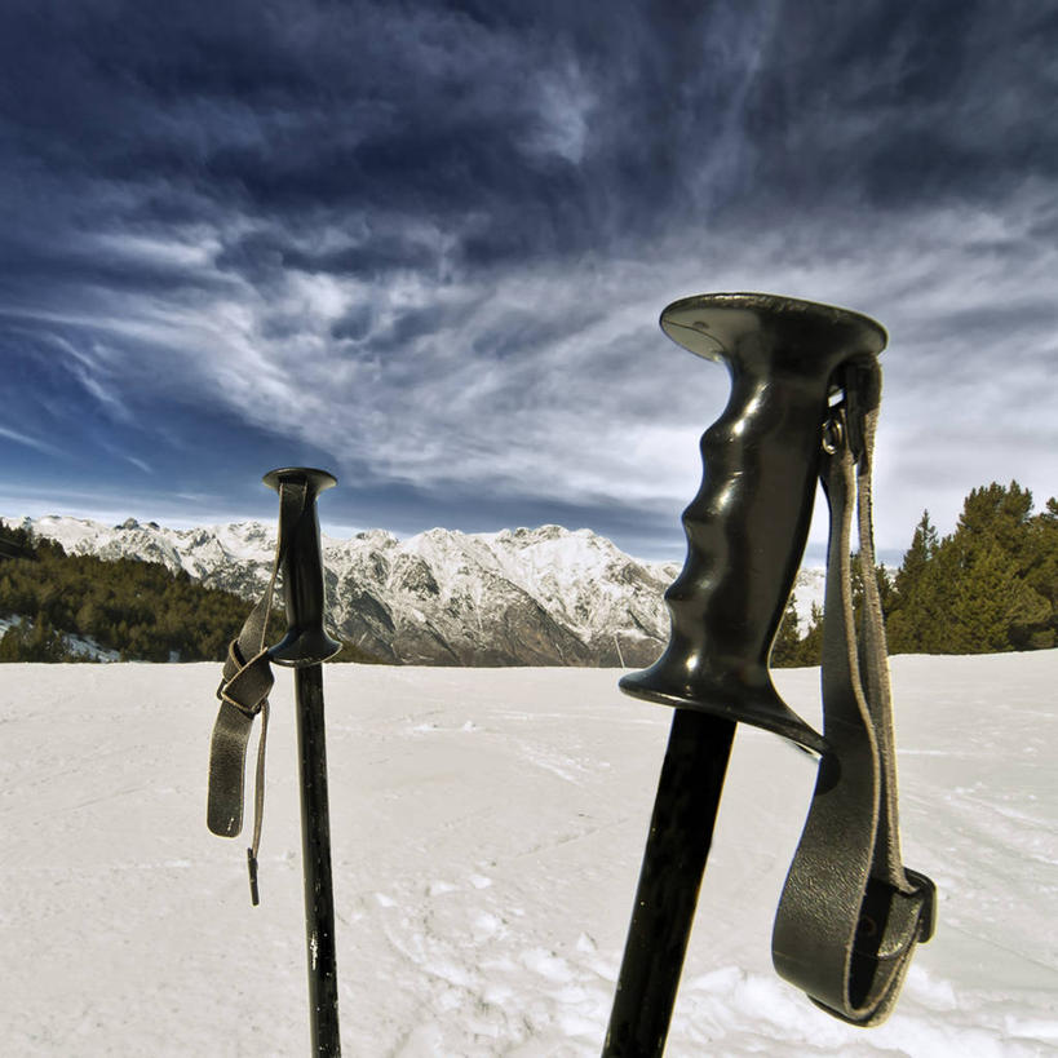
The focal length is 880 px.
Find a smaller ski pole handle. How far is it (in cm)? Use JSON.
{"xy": [302, 570], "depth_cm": 50.8}
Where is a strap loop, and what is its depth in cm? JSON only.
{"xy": [859, 770], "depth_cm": 27.5}
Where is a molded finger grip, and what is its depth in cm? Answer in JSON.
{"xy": [752, 499], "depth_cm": 28.1}
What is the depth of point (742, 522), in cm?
27.9
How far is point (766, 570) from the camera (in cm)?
27.6
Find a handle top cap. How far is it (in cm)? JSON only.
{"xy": [766, 314], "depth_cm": 27.9}
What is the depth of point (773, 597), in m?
0.28
